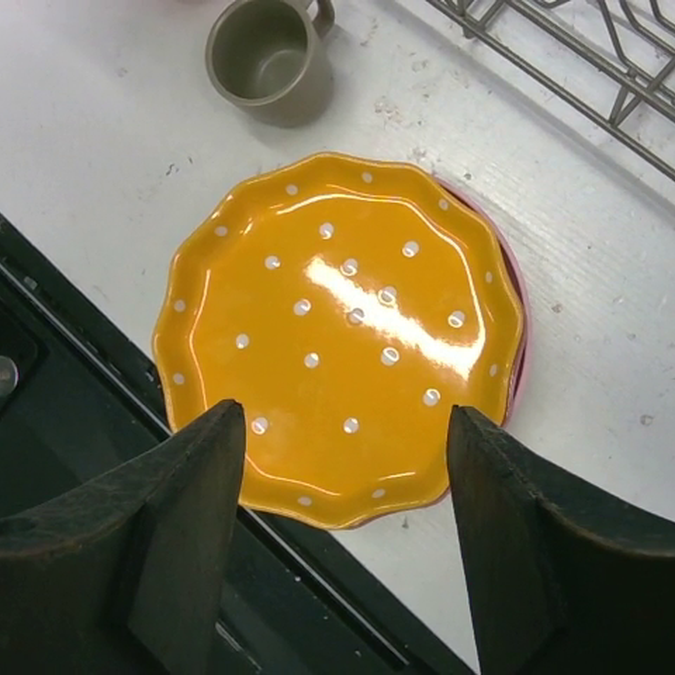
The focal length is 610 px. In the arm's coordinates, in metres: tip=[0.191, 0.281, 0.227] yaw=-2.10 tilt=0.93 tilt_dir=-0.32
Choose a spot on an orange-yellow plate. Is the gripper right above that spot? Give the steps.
Orange-yellow plate: at (341, 319)
Where the gripper would land: (437, 380)
Error right in the image: about -0.051 m
Error up in the image: about 0.032 m
Image right, in the arm's axes = (cos(yaw), sin(yaw)) = (cos(-2.10), sin(-2.10)) = (-0.505, -0.863)
Image up, in the arm's axes = (-sin(yaw), cos(yaw)) = (0.863, -0.505)
Move = error right * image right + error up * image up = -0.051 * (-0.505, -0.863) + 0.032 * (0.863, -0.505) = (0.053, 0.028) m
Goal = tip + move = (0.191, 0.281) + (0.053, 0.028) = (0.244, 0.309) m
Distance to move = sqrt(0.053^2 + 0.028^2) = 0.060 m
Lined up (within 0.02 m)? 0.060 >= 0.02, so no
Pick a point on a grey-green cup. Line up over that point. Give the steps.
Grey-green cup: at (266, 55)
Where the gripper would land: (437, 380)
Error right in the image: about -0.112 m
Error up in the image: about 0.203 m
Image right, in the arm's axes = (cos(yaw), sin(yaw)) = (cos(-2.10), sin(-2.10)) = (-0.505, -0.863)
Image up, in the arm's axes = (-sin(yaw), cos(yaw)) = (0.863, -0.505)
Move = error right * image right + error up * image up = -0.112 * (-0.505, -0.863) + 0.203 * (0.863, -0.505) = (0.232, -0.006) m
Goal = tip + move = (0.191, 0.281) + (0.232, -0.006) = (0.423, 0.275) m
Distance to move = sqrt(0.232^2 + (-0.006)^2) = 0.232 m
Lined up already (within 0.02 m)? 0.232 >= 0.02, so no
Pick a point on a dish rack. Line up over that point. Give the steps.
Dish rack: at (664, 49)
Where the gripper would land: (437, 380)
Error right in the image: about 0.122 m
Error up in the image: about 0.183 m
Image right, in the arm's axes = (cos(yaw), sin(yaw)) = (cos(-2.10), sin(-2.10)) = (-0.505, -0.863)
Image up, in the arm's axes = (-sin(yaw), cos(yaw)) = (0.863, -0.505)
Move = error right * image right + error up * image up = 0.122 * (-0.505, -0.863) + 0.183 * (0.863, -0.505) = (0.096, -0.198) m
Goal = tip + move = (0.191, 0.281) + (0.096, -0.198) = (0.287, 0.083) m
Distance to move = sqrt(0.096^2 + (-0.198)^2) = 0.220 m
Lined up already (within 0.02 m)? 0.220 >= 0.02, so no
